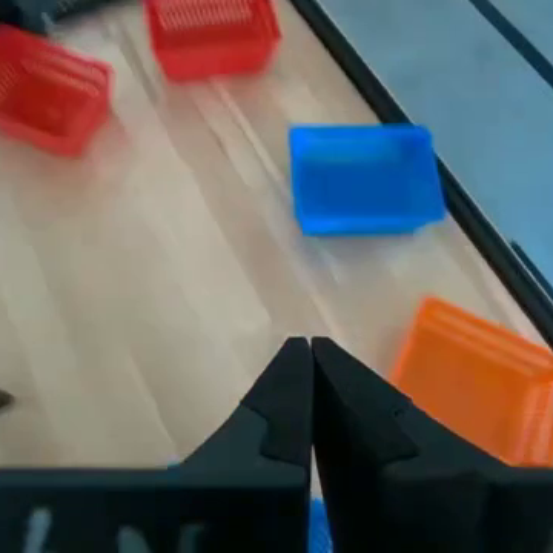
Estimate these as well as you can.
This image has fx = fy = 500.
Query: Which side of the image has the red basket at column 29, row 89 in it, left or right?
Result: left
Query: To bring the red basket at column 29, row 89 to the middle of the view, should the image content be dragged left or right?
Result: right
